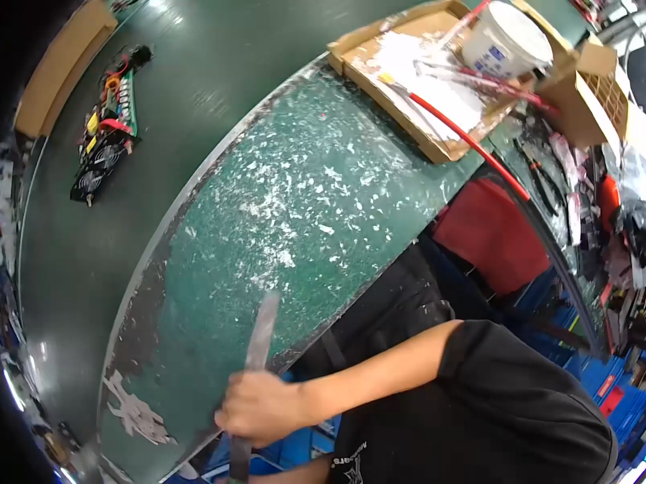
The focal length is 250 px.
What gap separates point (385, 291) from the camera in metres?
0.485

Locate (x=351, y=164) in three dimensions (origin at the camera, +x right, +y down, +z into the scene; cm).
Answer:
(3.5, -10.0, 30.6)

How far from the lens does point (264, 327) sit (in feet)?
0.928

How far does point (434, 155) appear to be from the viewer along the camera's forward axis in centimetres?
29.7

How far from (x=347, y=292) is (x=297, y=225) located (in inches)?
4.17

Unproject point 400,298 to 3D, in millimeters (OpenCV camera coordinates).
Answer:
(153, 113, 472)

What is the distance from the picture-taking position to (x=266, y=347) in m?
0.272

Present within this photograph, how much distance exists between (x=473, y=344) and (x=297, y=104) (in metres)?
0.378

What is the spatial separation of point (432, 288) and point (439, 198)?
261 millimetres

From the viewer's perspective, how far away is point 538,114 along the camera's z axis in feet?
0.876

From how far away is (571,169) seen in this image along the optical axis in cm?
26.3

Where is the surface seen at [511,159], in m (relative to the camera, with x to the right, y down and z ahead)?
(0.289, -0.135, 0.291)

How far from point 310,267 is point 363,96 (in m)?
0.246

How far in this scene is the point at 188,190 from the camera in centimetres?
31.8

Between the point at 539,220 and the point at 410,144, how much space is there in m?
0.265

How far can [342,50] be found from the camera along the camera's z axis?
0.290 m

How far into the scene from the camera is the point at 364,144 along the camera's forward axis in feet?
0.996

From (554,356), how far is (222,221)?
38.14 inches
